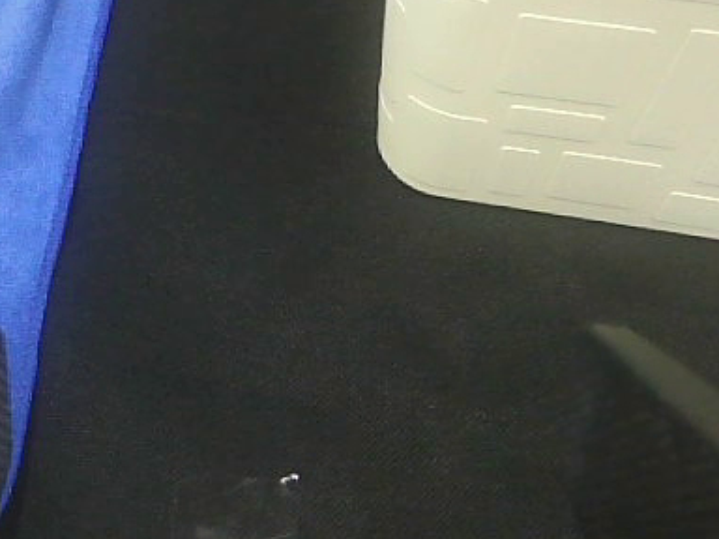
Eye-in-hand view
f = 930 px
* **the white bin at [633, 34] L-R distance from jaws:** Right by 13 centimetres
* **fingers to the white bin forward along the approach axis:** 22 centimetres
